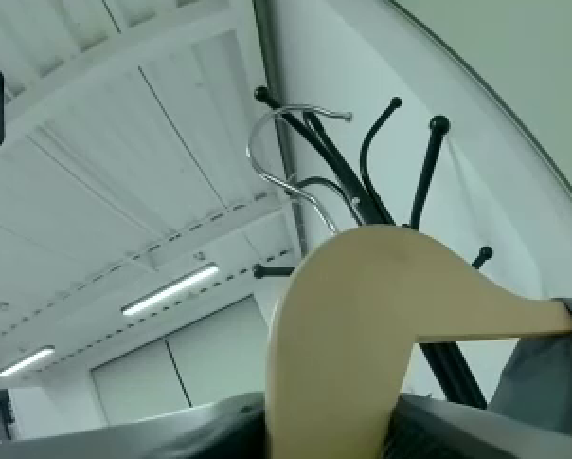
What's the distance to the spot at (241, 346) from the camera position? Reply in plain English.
Looks like 424.8cm.
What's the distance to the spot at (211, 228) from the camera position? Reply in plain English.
Looks like 282.7cm.
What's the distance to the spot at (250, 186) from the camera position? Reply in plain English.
Looks like 268.2cm.
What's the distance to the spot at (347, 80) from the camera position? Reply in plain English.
Looks like 84.7cm.
